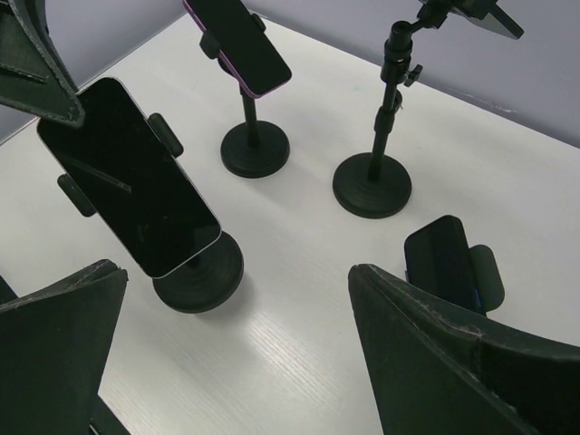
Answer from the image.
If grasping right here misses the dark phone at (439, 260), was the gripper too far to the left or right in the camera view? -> left
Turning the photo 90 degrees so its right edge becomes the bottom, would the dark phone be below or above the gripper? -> below
